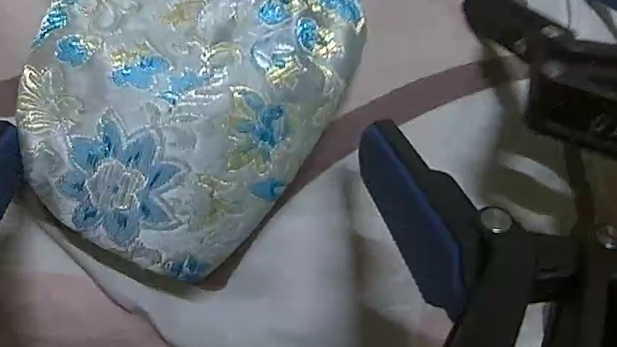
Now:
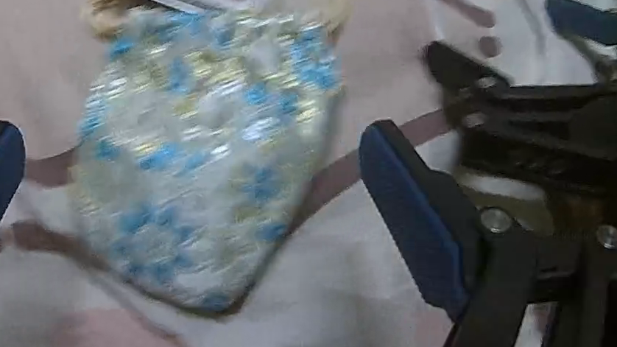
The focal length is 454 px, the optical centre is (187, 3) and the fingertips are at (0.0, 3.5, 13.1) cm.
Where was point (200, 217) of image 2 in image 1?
[183, 157]
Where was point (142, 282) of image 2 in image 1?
[96, 235]
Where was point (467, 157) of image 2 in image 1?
[533, 115]
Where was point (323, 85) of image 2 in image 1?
[348, 17]
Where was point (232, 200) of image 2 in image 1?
[227, 139]
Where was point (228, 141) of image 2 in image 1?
[229, 64]
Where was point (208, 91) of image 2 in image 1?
out of view
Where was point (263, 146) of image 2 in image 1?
[273, 78]
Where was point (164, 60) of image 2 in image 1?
out of view
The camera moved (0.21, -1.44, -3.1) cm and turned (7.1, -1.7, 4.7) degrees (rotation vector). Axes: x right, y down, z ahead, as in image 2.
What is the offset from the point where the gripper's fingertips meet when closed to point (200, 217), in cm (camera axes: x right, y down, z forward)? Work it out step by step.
Match in image 1: (183, 157)
Lens distortion: too large to triangulate
Depth by eye ≈ 13.3 cm
Right of the camera ≈ 0.4 cm
Down from the camera ≈ 6.8 cm
From the fingertips = (right, down, depth) − fingertips = (0.4, 6.8, 13.3) − (0.0, 3.5, 13.1) = (0.4, 3.3, 0.2) cm
If I closed now, would that point be between the fingertips? no
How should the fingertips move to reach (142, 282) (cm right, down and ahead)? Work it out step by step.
Match in image 1: (96, 235)
Lens distortion: too large to triangulate
Depth by eye ≈ 13.0 cm
Right of the camera ≈ -1.5 cm
Down from the camera ≈ 9.3 cm
From the fingertips = (right, down, depth) − fingertips = (-1.5, 9.3, 13.0) − (0.0, 3.5, 13.1) = (-1.5, 5.8, -0.1) cm
If I closed now, would that point be between the fingertips? no
